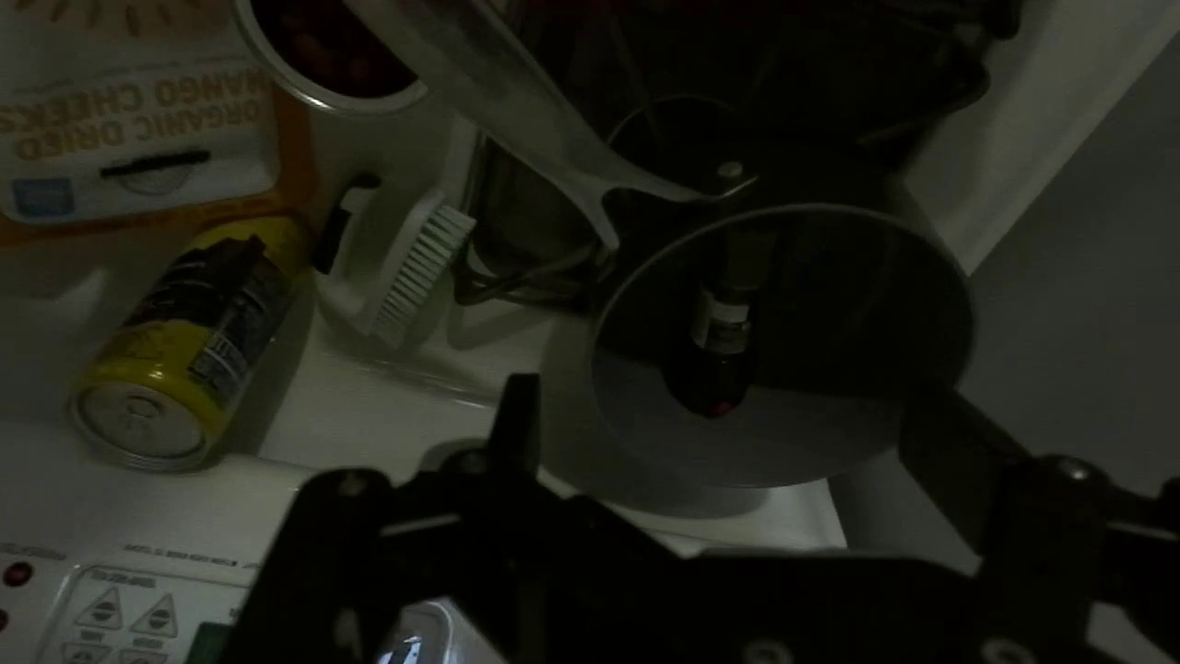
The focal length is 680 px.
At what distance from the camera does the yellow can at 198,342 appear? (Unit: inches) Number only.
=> 11.2
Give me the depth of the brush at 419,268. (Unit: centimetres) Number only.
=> 35.5
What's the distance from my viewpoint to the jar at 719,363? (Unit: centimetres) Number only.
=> 36.6
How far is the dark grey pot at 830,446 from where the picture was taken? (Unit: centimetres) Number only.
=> 37.1
